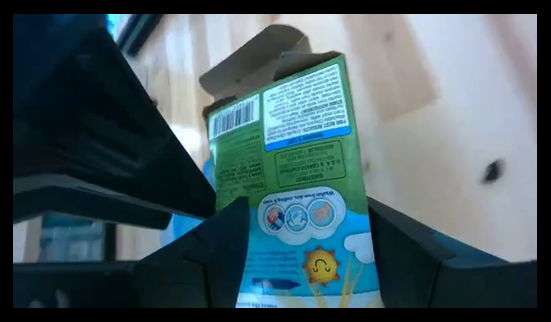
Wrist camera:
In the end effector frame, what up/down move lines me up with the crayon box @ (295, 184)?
1.7cm up
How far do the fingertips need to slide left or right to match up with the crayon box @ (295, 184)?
0.4cm to the left
